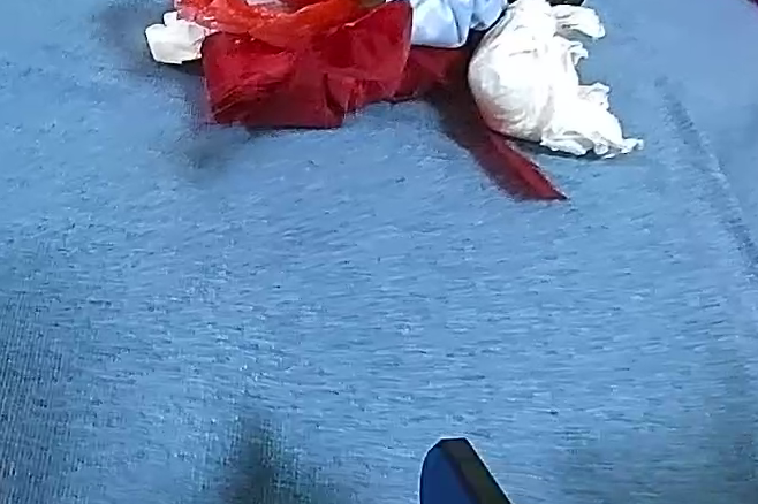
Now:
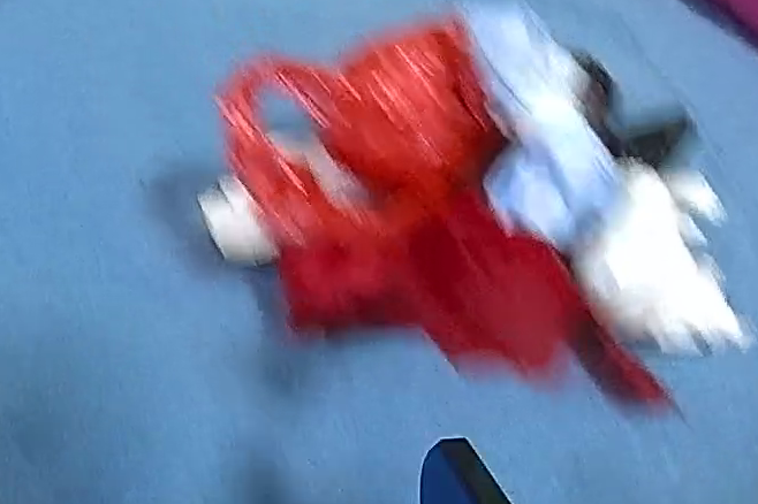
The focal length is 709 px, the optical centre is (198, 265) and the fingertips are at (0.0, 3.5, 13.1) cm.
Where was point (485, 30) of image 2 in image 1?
out of view
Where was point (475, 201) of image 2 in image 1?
[374, 12]
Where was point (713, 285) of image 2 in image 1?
[598, 97]
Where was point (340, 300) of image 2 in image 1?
[253, 86]
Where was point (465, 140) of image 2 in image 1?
out of view
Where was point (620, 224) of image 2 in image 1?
[508, 39]
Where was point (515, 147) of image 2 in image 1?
out of view
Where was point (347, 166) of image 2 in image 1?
out of view
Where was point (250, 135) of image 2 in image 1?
out of view
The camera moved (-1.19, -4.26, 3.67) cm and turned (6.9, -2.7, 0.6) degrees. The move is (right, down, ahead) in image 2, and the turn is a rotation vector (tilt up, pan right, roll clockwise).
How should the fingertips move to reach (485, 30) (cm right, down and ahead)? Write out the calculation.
Same point in image 1: out of view, so can't triangulate
Depth by eye ≈ 20.2 cm
Right of the camera ≈ 9.1 cm
Down from the camera ≈ -7.4 cm
From the fingertips = (right, down, depth) − fingertips = (9.1, -7.4, 20.2) − (0.0, 3.5, 13.1) = (9.1, -10.9, 7.1) cm
Between the fingers? no
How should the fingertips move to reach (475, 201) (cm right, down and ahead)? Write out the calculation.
Same point in image 1: (374, 12)
Lens distortion: too large to triangulate
Depth by eye ≈ 20.1 cm
Right of the camera ≈ 8.3 cm
Down from the camera ≈ -1.9 cm
From the fingertips = (right, down, depth) − fingertips = (8.3, -1.9, 20.1) − (0.0, 3.5, 13.1) = (8.3, -5.4, 7.0) cm
Between the fingers? no
